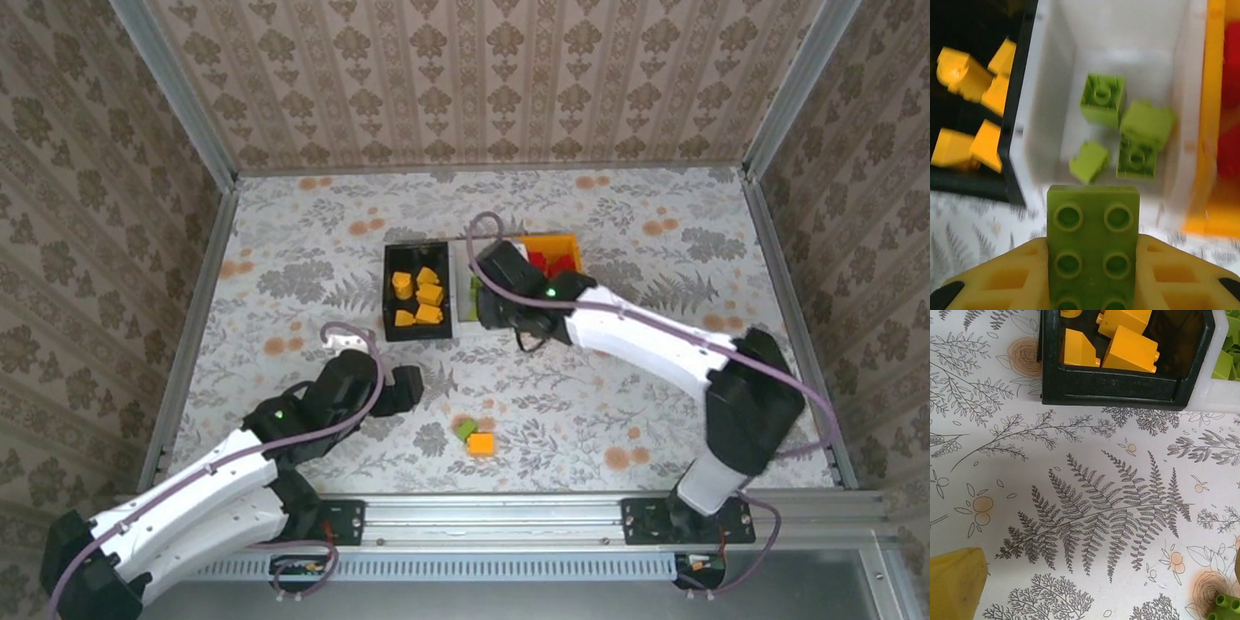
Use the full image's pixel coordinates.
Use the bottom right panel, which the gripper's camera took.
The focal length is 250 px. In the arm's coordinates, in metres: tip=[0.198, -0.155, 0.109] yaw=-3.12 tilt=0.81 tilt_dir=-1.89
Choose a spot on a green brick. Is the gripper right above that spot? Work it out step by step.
Green brick: pixel (1226, 609)
Going straight down, the gripper lands at: (1065, 551)
Offset right in the picture ≈ 0.122 m
Offset up in the picture ≈ -0.046 m
Picture right, in the arm's axes = (cos(yaw), sin(yaw)) = (cos(-3.12), sin(-3.12)) = (-1.000, -0.022)
Picture up, in the arm's axes = (-sin(yaw), cos(yaw)) = (0.022, -1.000)
Move = offset right × picture right + offset up × picture up = 0.122 × (-1.000, -0.022) + (-0.046) × (0.022, -1.000) = (-0.123, 0.043) m
Target = tip + move = (0.198, -0.155) + (-0.123, 0.043) = (0.075, -0.112) m
Distance to move = √((-0.123)² + 0.043²) = 0.130 m
Lined up (within 0.02 m)? 0.130 ≥ 0.02, so no
